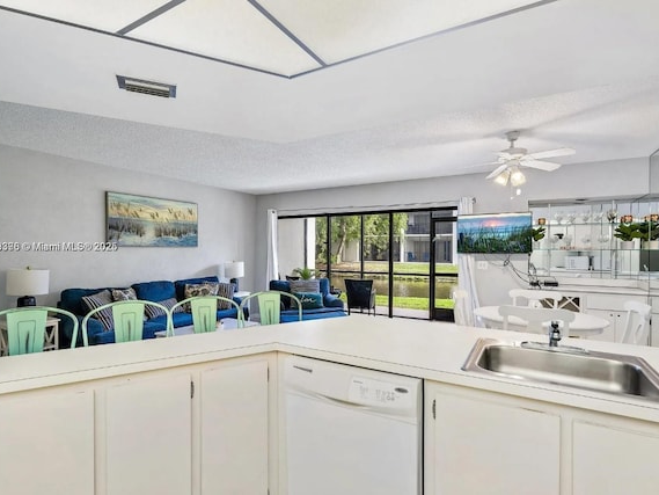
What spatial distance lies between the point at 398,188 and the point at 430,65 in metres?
4.81

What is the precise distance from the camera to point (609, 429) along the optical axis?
116cm

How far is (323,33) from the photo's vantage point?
133cm

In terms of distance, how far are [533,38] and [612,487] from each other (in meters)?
1.47

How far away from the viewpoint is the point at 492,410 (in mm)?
1314

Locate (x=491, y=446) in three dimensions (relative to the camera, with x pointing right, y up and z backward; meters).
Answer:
(0.56, -0.68, -1.31)

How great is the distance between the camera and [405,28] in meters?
1.29

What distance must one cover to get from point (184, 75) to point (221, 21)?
44 cm

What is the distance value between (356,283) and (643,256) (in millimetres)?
3881

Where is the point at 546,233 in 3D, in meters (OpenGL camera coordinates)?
(2.93, 0.19, -5.16)

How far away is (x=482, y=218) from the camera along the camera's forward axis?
538 cm

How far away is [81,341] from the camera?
4.17 metres

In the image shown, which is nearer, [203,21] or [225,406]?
[203,21]

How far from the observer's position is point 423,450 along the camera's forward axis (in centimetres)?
144

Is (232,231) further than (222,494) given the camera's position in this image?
Yes

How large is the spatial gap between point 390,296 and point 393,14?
19.1 ft

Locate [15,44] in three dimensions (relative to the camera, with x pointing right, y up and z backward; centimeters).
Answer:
(-111, 72, -137)

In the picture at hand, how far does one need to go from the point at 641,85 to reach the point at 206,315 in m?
3.24

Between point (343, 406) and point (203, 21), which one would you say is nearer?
point (203, 21)

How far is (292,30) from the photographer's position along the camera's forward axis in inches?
52.0

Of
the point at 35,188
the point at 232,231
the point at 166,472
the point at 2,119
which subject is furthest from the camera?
the point at 232,231

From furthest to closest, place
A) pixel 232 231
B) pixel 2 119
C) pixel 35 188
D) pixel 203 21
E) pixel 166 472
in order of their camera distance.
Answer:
pixel 232 231 → pixel 35 188 → pixel 2 119 → pixel 166 472 → pixel 203 21

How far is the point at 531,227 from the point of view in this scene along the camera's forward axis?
4967 millimetres
